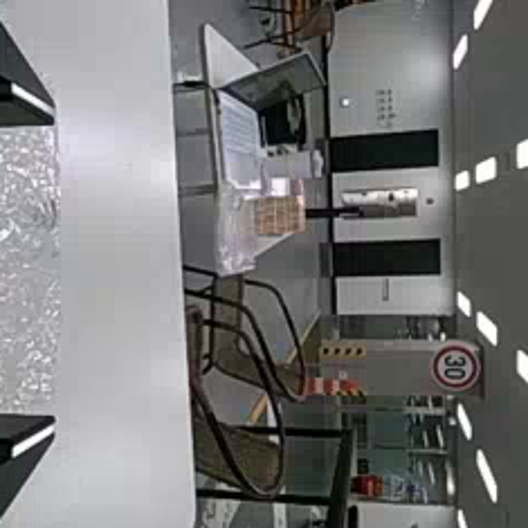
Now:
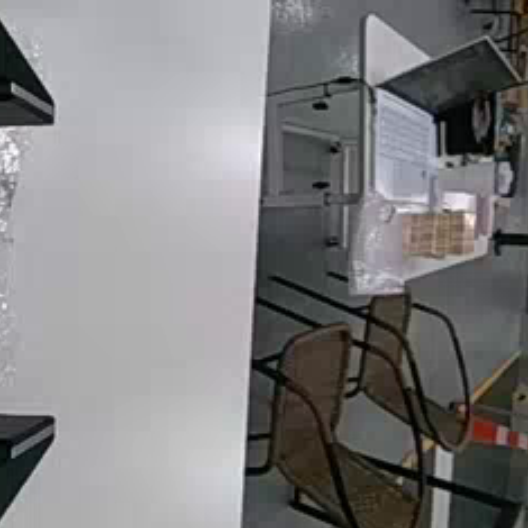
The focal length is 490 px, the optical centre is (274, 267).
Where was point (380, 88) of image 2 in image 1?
[221, 91]
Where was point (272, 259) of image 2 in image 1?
hidden
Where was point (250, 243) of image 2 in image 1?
[176, 238]
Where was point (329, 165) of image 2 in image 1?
hidden
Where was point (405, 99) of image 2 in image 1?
[239, 100]
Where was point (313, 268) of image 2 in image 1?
hidden
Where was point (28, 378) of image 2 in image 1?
[62, 374]
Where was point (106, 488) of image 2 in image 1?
[115, 462]
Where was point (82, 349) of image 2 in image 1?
[89, 344]
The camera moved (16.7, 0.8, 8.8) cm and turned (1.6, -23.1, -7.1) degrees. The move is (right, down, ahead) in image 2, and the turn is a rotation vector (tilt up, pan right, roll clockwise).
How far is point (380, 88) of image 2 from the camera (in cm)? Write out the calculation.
In image 1: (221, 91)
Lens distortion: small
With the camera's turn undone = (221, 91) rotated by (-1.6, 23.1, 7.1) degrees = (445, 106)
Shift in x = 445 - 380 = 65 px
Pixels from centre = 445 - 274 = 171 px
Depth = (focal length * move right - pixels from centre * move ahead) / shift = (490 * 16.7 - 171 * 8.8) / 65 = (8183 - 1504.8) / 65 = 6678.2 / 65 = 102.7 cm
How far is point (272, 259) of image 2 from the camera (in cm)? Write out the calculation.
In image 1: hidden, so can't triangulate
Estimated depth ~ 202.2 cm
